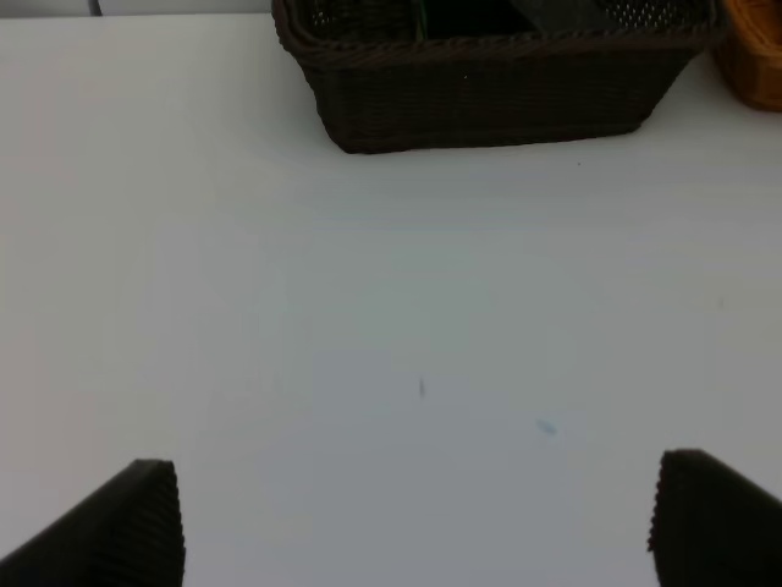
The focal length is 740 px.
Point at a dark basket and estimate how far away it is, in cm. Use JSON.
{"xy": [490, 73], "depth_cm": 47.5}
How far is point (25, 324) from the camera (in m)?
0.440
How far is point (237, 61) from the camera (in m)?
0.591
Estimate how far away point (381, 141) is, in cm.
52.6
